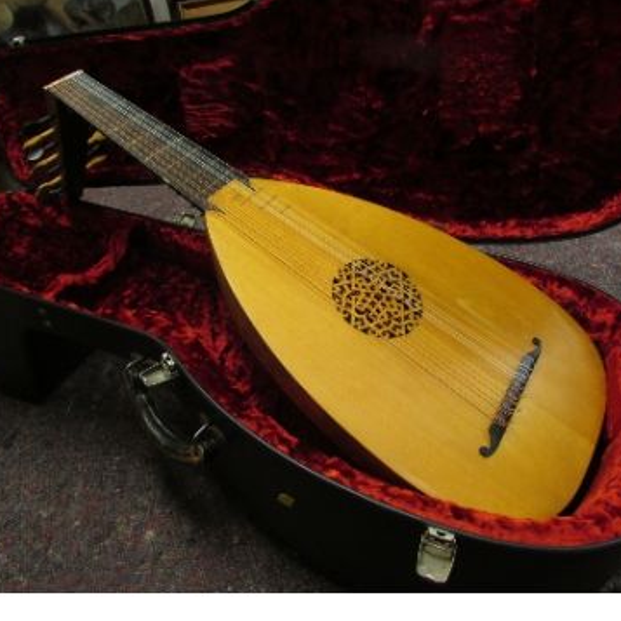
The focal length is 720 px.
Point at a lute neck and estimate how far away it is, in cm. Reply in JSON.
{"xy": [146, 138], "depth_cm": 80.7}
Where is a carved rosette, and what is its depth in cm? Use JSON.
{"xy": [376, 298], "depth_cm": 69.5}
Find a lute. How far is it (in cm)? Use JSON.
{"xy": [385, 327], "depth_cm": 67.5}
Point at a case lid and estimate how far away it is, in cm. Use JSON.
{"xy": [413, 94], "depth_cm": 80.3}
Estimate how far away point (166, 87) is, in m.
0.88
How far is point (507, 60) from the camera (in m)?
0.76
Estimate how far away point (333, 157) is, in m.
0.87
